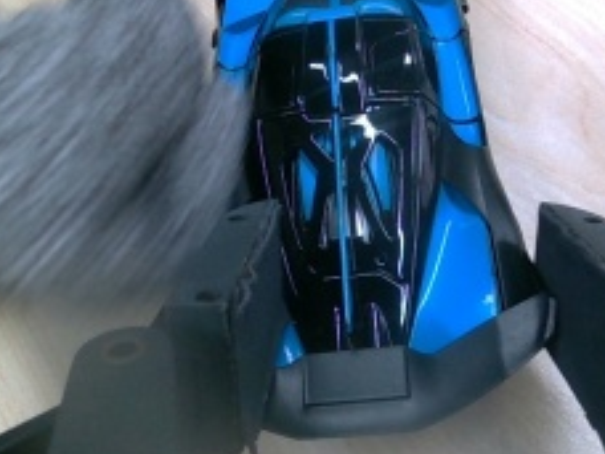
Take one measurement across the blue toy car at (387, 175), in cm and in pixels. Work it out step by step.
Real span ≈ 5.0 cm
Endpoints: (252, 193), (488, 162)
Span in the image = √((488 - 252)² + (193 - 162)²) = 238 px
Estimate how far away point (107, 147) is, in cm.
10.8
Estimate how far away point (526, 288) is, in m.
0.089
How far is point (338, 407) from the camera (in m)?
0.094
